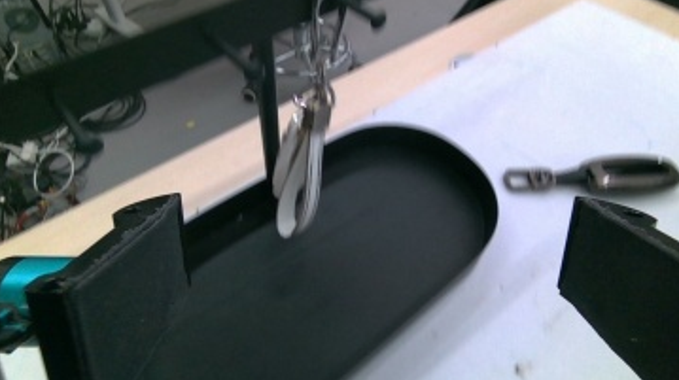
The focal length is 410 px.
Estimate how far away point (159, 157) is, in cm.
123.5
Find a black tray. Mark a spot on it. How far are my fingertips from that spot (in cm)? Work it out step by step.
Where the fingertips would meet: pixel (368, 218), depth ≈ 11.4 cm
Black tray: pixel (297, 303), depth ≈ 29.5 cm
Ahead = object depth - fingertip depth = 29.5 - 11.4 = 18.1 cm
Right of the fingertips ≈ -3.5 cm
Down from the fingertips ≈ 7.3 cm
Distance = sqrt(ahead^2 + right^2 + down^2) = sqrt(18.1^2 + (-3.5)^2 + 7.3^2) = 19.8 cm
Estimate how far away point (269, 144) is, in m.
0.273
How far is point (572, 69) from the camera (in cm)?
47.2
